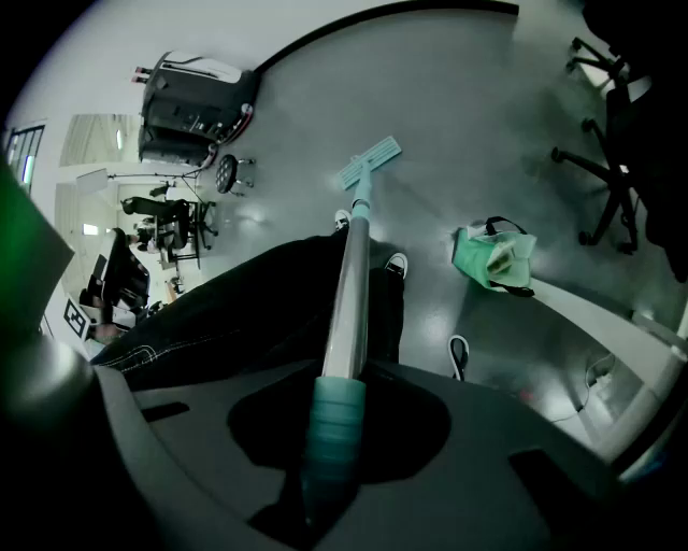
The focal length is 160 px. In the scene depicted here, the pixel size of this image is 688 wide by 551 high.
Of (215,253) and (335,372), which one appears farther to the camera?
(215,253)

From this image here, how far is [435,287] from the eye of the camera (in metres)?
0.715

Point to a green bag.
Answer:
(492, 256)

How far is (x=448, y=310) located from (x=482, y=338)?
23.6 centimetres

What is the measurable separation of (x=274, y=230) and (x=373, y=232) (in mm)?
783

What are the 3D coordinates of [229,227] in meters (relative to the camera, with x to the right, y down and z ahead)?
(-1.266, -0.557, 1.541)

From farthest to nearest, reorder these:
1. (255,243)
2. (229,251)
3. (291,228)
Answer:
1. (229,251)
2. (255,243)
3. (291,228)

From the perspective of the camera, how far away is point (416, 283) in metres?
0.758

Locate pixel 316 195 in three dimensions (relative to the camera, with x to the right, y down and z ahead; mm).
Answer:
(-167, -506, 925)

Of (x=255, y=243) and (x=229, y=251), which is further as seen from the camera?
(x=229, y=251)

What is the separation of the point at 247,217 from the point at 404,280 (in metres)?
1.425

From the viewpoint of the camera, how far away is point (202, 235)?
6.078ft

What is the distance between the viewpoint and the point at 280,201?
42.59 inches

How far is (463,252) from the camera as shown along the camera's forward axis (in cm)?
53.6

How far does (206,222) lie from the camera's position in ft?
6.177

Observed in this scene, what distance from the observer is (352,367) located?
0.284ft

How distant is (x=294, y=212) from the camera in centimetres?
103.6

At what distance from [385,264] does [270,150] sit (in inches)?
49.91
